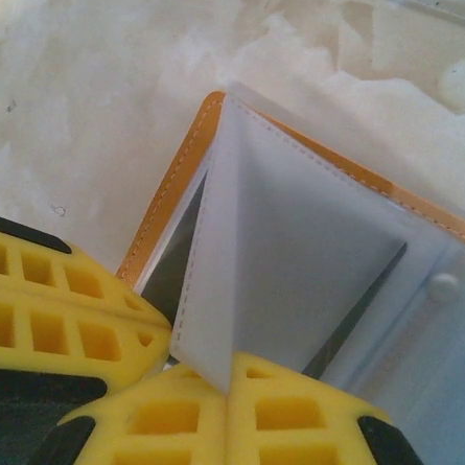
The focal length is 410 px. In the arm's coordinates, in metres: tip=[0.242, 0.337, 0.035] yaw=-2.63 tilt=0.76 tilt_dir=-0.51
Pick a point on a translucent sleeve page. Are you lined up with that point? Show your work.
Translucent sleeve page: at (283, 246)
Spot straight below the gripper: (263, 358)
Offset right in the image: about 0.012 m
Offset up in the image: about 0.030 m
Image right, in the arm's axes = (cos(yaw), sin(yaw)) = (cos(-2.63), sin(-2.63)) = (-0.872, -0.490)
Image up, in the arm's axes = (-sin(yaw), cos(yaw)) = (0.490, -0.872)
Move = offset right * image right + offset up * image up = 0.012 * (-0.872, -0.490) + 0.030 * (0.490, -0.872) = (0.004, -0.032) m
Goal = tip + move = (0.242, 0.337) + (0.004, -0.032) = (0.246, 0.305) m
Length of the move = sqrt(0.004^2 + (-0.032)^2) = 0.032 m
Lined up (within 0.02 m)? 0.032 >= 0.02, so no
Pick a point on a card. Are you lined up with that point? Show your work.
Card: at (170, 266)
Spot straight below the gripper: (263, 358)
Offset right in the image: about -0.029 m
Offset up in the image: about 0.026 m
Image right, in the arm's axes = (cos(yaw), sin(yaw)) = (cos(-2.63), sin(-2.63)) = (-0.872, -0.490)
Image up, in the arm's axes = (-sin(yaw), cos(yaw)) = (0.490, -0.872)
Move = offset right * image right + offset up * image up = -0.029 * (-0.872, -0.490) + 0.026 * (0.490, -0.872) = (0.038, -0.008) m
Goal = tip + move = (0.242, 0.337) + (0.038, -0.008) = (0.280, 0.329) m
Length of the move = sqrt(0.038^2 + (-0.008)^2) = 0.039 m
Lined up (within 0.02 m)? 0.039 >= 0.02, so no
